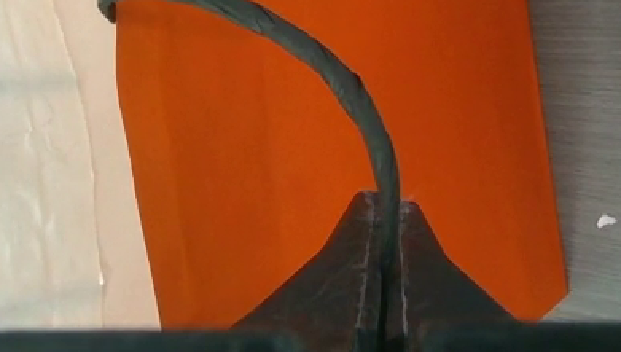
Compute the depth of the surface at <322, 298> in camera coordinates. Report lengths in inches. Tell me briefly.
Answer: Depth: 4 inches.
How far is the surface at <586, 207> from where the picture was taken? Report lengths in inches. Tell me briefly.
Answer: I'd say 14 inches.
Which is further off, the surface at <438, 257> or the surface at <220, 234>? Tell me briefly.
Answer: The surface at <220, 234> sits farther back.
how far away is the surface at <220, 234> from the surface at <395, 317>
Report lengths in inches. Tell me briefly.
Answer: About 4 inches.
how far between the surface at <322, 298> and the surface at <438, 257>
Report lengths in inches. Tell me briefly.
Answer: Around 1 inch, point to point.
